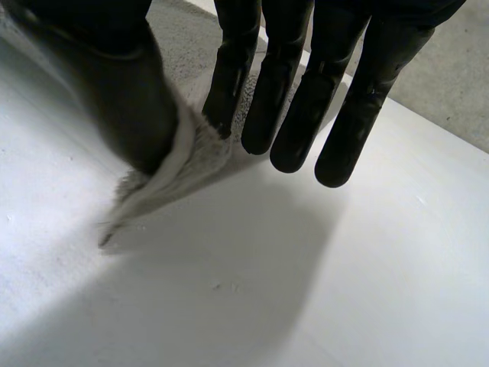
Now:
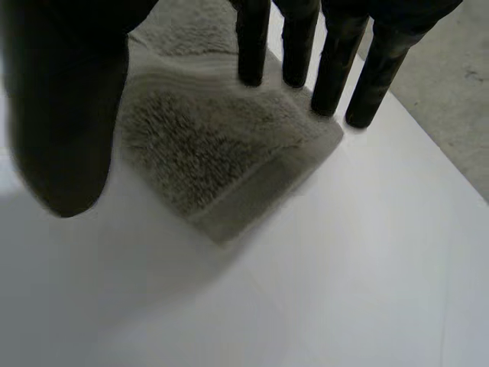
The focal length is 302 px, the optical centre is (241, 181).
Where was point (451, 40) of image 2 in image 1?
[465, 48]
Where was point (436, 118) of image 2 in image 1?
[476, 126]
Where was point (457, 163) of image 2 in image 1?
out of view
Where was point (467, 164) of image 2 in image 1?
out of view
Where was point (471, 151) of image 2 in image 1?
out of view
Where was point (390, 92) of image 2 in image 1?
[416, 114]
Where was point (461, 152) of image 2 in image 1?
out of view
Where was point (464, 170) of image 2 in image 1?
out of view
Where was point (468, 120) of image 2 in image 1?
out of view
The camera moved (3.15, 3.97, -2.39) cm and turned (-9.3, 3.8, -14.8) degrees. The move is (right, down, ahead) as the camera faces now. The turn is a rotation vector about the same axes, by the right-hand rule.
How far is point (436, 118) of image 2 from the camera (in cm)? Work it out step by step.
Match in image 1: (476, 126)
Lens distortion: small
Without the rotation = (476, 126) rotated by (9.3, -3.8, 14.8) degrees = (463, 137)
Disparity in x = 463 - 436 = 27 px
Pixels from centre = 463 - 241 = 222 px
Depth = (focal length * move right - pixels from centre * move ahead) / disparity = (302 * 3.15 - 222 * (-2.39)) / 27 = (951.3 - (-530.58)) / 27 = 1481.88 / 27 = 54.9 cm
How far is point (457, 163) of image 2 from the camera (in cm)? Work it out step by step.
Match in image 1: out of view, so can't triangulate
Estimated depth ~ 55.0 cm
